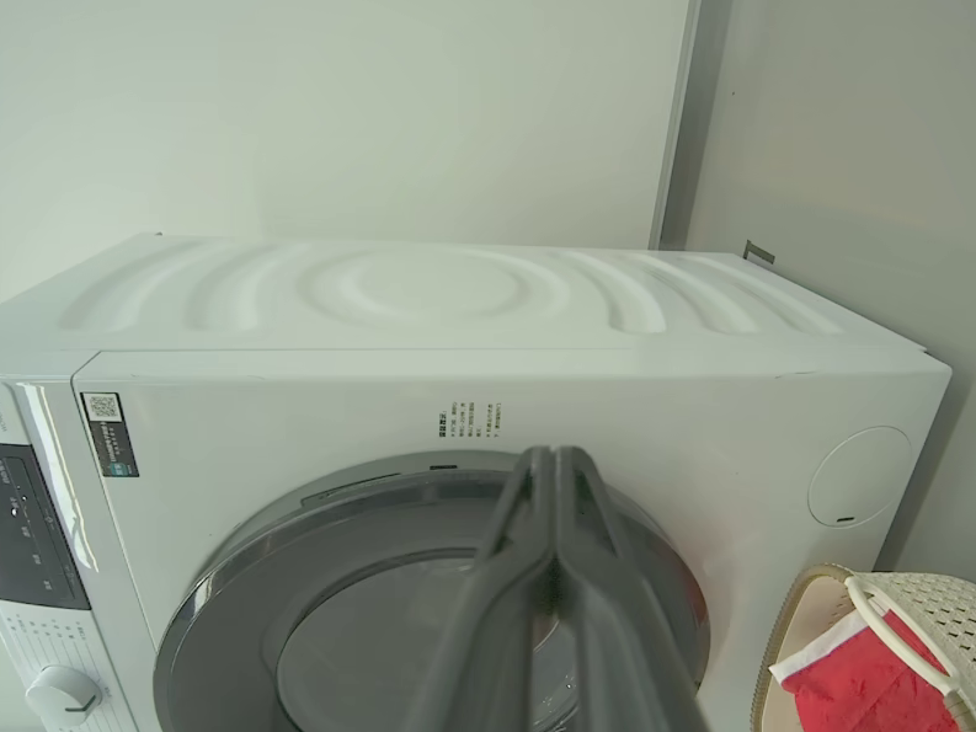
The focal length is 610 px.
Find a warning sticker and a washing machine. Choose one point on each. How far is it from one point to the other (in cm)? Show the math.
Warning sticker: pixel (104, 406), depth: about 39.2 cm
Washing machine: pixel (223, 427), depth: about 41.0 cm
Offset in the image plane: about 7.2 cm
Depth offset = 41.0 - 39.2 = 1.8 cm
Total distance = sqrt(offset in the image plane^2 + depth offset^2) = sqrt(7.2^2 + 1.8^2) = 7.4 cm
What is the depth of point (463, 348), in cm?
45.3
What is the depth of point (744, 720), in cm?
64.4
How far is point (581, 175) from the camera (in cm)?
93.8
